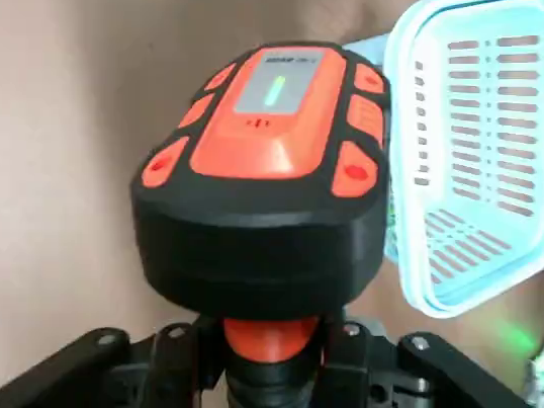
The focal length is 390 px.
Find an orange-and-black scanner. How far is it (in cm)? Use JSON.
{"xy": [259, 200], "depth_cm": 8.0}
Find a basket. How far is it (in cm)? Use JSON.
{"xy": [481, 64], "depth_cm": 49.0}
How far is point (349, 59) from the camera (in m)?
0.135
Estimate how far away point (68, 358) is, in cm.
9.8
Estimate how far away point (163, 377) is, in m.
0.094
